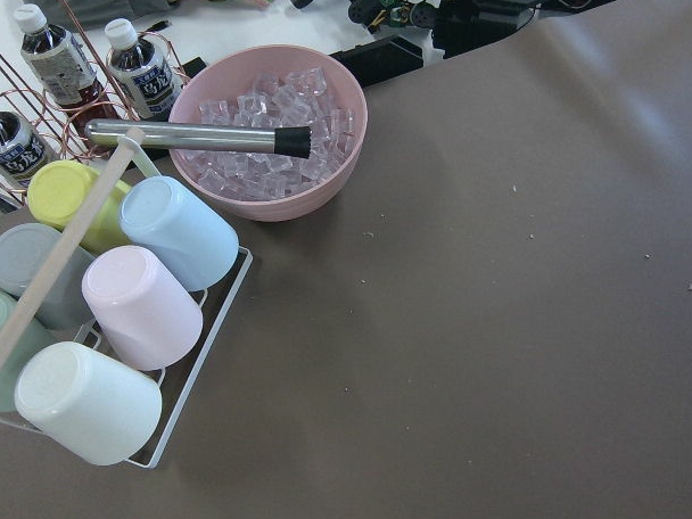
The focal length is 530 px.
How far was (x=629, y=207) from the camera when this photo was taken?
1.852ft

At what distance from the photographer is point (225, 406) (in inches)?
19.72

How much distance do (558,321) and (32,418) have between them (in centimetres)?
44.8

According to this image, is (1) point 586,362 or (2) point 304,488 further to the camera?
(1) point 586,362

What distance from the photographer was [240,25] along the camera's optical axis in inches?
33.47

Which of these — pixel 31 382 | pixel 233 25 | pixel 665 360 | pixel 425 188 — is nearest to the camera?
pixel 31 382

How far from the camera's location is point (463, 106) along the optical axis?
25.25 inches

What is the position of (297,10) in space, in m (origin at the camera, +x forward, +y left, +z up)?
(0.857, 0.078, 0.401)

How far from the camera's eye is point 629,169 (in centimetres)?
58.6

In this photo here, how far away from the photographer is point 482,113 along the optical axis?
0.64 meters

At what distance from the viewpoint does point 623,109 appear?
62.2 cm

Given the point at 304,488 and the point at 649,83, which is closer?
the point at 304,488

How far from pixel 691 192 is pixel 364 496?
46.3 centimetres

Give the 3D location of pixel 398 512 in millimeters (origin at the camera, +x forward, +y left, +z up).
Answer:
(450, -45, -216)

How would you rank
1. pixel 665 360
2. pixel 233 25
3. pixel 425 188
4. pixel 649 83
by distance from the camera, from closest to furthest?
pixel 665 360 < pixel 425 188 < pixel 649 83 < pixel 233 25

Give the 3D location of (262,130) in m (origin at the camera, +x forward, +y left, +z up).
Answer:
(0.516, 0.081, 0.126)

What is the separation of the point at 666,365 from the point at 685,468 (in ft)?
0.29

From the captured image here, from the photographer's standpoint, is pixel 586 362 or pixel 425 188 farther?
pixel 425 188

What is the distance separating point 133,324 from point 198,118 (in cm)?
26.5

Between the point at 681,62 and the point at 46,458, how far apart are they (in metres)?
0.83

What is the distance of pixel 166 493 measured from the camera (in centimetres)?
47.0

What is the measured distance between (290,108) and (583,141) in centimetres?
33.3

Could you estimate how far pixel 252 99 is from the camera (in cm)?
57.8
